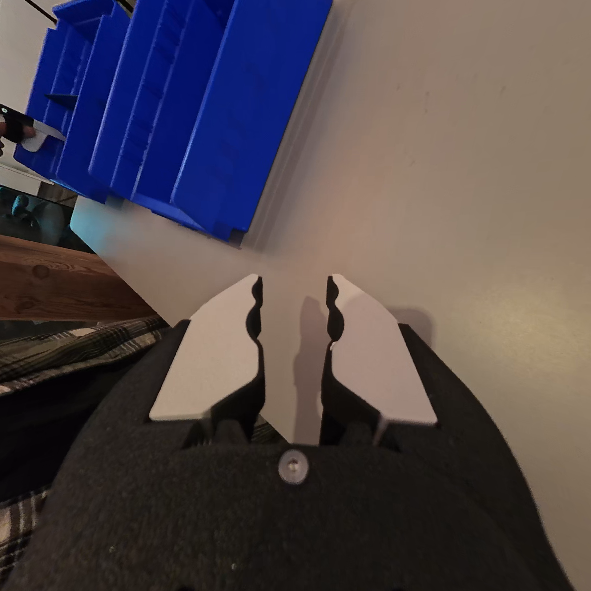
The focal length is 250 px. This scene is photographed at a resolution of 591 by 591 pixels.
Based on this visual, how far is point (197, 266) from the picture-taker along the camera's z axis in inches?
13.38

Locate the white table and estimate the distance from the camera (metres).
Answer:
[448,191], 0.187 metres

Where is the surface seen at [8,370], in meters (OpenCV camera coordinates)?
(-0.334, 0.088, 0.288)

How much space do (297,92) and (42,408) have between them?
46.1cm

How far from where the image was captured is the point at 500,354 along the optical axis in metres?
0.160

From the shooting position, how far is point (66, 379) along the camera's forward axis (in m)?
0.316

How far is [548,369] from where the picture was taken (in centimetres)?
14.7

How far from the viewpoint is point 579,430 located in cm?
13.8

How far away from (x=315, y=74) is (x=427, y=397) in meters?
0.334

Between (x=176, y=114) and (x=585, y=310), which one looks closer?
(x=585, y=310)

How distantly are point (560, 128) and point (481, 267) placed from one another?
0.096m

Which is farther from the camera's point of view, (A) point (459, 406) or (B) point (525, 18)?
(B) point (525, 18)

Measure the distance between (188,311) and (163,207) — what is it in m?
0.136

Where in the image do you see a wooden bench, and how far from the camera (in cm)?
[48,281], 66.5 cm

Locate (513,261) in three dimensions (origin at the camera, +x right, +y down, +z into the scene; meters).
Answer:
(0.142, -0.022, 0.162)

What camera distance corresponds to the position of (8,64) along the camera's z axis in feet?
10.055

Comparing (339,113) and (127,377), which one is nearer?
(127,377)

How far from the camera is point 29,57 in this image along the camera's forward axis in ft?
10.322

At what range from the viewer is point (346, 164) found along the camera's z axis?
23.6 centimetres
